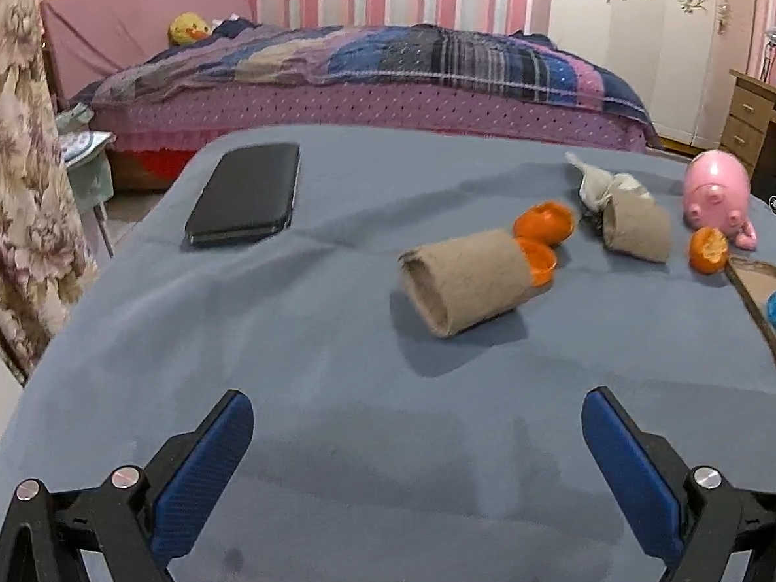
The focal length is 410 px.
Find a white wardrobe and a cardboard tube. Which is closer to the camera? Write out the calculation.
White wardrobe: at (671, 25), depth: about 184.6 cm
Cardboard tube: at (460, 282), depth: about 19.0 cm
Compare the depths: 19.0 < 184.6
Answer: cardboard tube
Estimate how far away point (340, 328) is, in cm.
20.6
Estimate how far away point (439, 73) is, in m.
1.060
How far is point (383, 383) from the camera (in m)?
0.181
